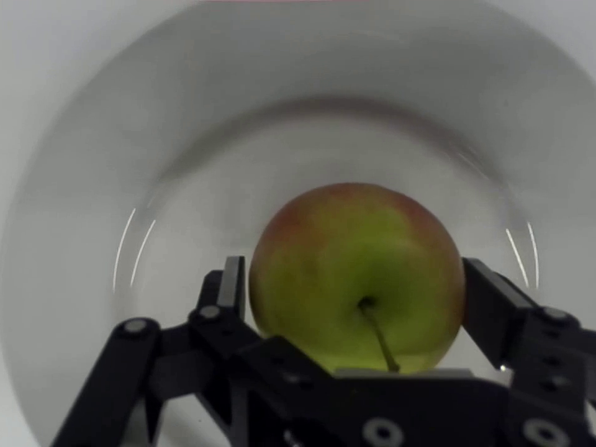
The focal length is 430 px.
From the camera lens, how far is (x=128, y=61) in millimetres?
148

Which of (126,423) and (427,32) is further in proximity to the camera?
(427,32)

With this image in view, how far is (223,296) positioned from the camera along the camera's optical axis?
0.416ft

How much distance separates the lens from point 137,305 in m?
0.175

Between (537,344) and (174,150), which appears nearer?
(537,344)

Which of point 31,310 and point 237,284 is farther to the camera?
point 31,310

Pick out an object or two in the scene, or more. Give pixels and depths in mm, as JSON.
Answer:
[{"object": "apple", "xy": [354, 267], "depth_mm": 126}, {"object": "plate", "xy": [59, 248], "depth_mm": 159}]

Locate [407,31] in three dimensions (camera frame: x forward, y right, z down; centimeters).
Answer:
(16.1, 4.0, -7.1)

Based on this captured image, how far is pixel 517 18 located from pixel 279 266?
142 millimetres

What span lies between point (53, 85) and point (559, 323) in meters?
0.193

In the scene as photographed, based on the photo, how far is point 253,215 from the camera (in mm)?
174

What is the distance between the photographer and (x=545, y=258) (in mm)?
183

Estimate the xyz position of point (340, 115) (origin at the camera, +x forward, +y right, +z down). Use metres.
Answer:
(0.171, 0.017, -0.043)

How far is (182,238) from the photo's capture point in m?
0.172

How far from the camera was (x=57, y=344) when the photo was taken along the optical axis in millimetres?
163

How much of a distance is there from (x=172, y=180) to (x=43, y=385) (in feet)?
0.320

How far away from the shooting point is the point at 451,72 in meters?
0.167

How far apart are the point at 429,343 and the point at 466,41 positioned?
4.36 inches
